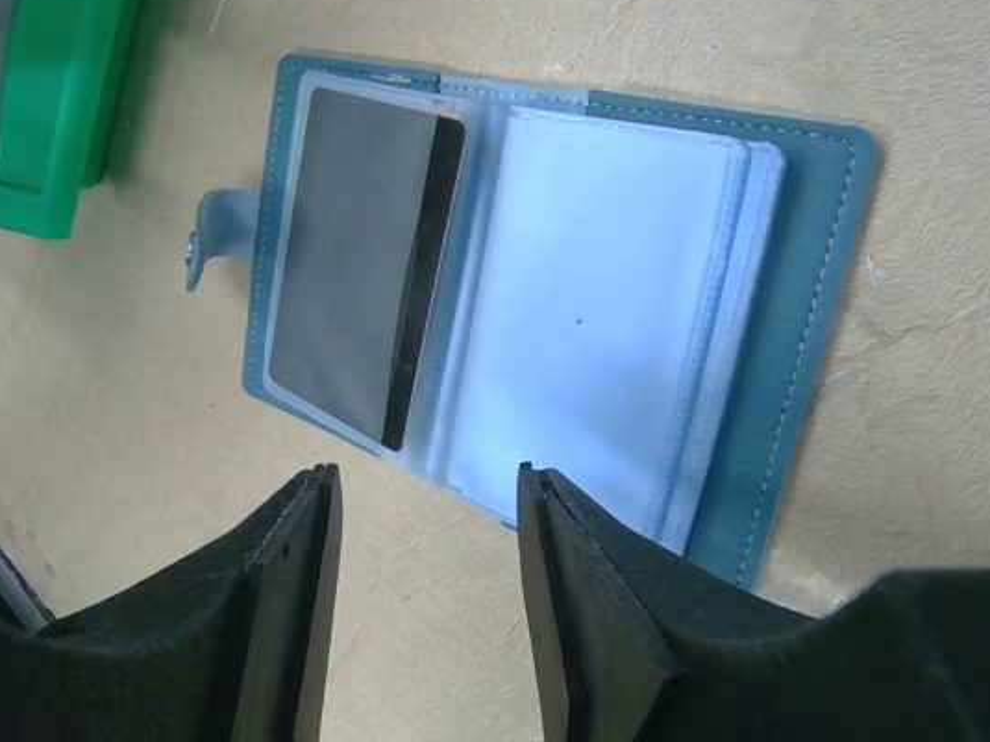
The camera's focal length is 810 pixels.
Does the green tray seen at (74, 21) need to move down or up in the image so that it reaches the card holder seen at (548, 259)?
Down.

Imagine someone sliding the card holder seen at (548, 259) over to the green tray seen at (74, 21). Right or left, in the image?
Left.

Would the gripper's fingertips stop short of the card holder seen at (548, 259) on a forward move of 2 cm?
Yes.

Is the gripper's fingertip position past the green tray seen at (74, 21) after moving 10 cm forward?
No.

